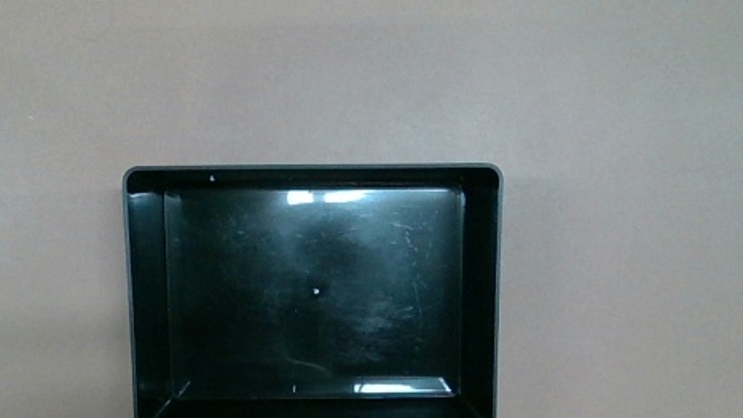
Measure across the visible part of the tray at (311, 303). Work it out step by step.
Actual size ≈ 33.5 cm
Edges: (129, 304), (496, 299)
Size in the image = sqrt((496 - 129)^2 + (304 - 299)^2) = 367 px
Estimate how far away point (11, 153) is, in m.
0.62
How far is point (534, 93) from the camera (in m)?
0.61
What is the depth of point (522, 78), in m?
0.61
